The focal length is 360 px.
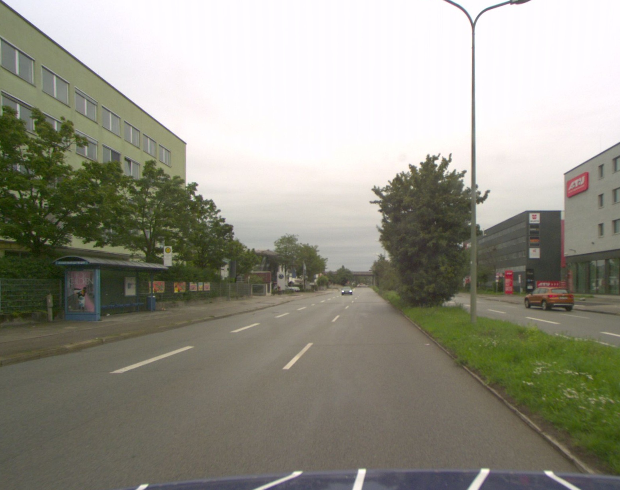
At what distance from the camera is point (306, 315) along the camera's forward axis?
66.3 feet

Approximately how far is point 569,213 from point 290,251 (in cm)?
4474

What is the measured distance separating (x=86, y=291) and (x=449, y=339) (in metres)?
14.8

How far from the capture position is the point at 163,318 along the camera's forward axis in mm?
18988

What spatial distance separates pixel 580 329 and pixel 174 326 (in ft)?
52.7

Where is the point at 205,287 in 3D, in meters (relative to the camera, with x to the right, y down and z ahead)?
(-8.07, 3.56, 30.52)

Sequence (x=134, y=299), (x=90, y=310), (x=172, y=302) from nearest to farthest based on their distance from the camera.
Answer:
1. (x=90, y=310)
2. (x=134, y=299)
3. (x=172, y=302)

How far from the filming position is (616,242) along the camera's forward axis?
106ft

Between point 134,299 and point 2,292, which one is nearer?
point 2,292

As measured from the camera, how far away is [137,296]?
21.1 m

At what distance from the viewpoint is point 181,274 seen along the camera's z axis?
2657cm

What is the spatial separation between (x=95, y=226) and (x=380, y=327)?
1337 centimetres

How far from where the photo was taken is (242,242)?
40603 mm

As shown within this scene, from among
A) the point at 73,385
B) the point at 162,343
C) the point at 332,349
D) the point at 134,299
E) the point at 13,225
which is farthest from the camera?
the point at 134,299

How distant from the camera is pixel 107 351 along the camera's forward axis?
10789 millimetres

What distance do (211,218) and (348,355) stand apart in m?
26.5

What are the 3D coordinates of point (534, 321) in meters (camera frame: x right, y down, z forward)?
(10.09, 3.39, 14.69)

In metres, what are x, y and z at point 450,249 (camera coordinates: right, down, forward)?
(7.65, 0.21, 18.70)

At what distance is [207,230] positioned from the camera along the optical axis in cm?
3513

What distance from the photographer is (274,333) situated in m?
13.1

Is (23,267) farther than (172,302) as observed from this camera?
No

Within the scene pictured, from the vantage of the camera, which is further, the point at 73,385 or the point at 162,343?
the point at 162,343

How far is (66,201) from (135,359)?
1137cm
